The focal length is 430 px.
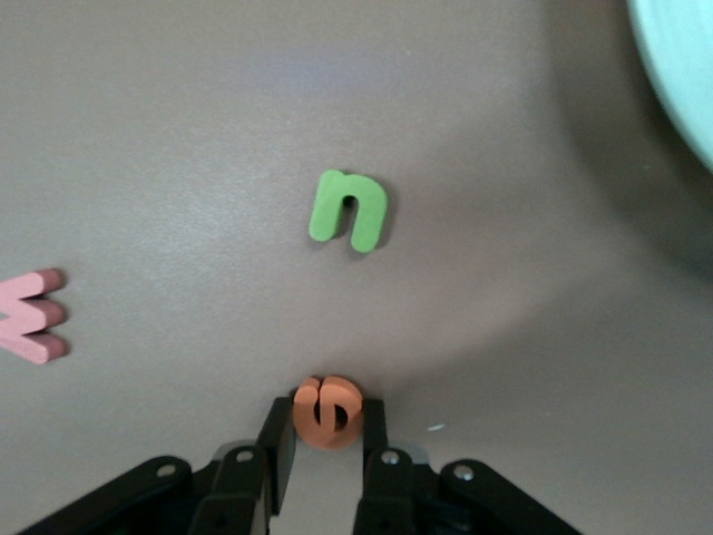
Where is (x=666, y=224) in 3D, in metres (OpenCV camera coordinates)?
(0.098, -0.014, 0.136)

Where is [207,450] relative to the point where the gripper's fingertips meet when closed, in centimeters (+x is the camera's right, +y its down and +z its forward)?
(-4.9, 1.2, 0.5)

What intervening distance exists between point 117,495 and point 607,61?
179 mm

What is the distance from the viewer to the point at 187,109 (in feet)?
0.489

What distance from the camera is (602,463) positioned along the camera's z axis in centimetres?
15.1

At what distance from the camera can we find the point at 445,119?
0.140 meters

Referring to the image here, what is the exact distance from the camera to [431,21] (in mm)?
136

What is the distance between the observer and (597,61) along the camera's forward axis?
13.0cm

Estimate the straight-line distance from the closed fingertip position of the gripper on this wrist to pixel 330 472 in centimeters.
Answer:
1.8

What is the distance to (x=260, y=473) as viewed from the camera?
0.366 feet

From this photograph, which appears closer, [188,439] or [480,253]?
[480,253]

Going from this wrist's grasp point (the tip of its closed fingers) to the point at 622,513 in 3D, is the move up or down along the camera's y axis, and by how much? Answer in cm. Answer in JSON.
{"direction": "down", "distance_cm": 2.8}

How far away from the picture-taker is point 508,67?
13.4 cm

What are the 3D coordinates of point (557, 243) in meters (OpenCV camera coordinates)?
(0.065, -0.008, 0.141)

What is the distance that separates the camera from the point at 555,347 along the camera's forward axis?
147mm

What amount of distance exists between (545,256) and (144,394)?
15.8 centimetres

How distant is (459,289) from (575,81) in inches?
2.92

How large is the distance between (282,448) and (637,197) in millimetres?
138

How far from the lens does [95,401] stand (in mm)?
172

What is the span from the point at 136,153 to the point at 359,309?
0.098 m

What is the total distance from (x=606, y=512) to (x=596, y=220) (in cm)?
10.5

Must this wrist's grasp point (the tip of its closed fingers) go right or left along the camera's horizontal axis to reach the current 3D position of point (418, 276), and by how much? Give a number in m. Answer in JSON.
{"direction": "right", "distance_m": 0.031}

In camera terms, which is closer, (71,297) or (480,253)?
(480,253)

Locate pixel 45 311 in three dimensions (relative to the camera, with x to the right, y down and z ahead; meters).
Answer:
(-0.118, 0.016, 0.160)

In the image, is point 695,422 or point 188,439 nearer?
point 695,422
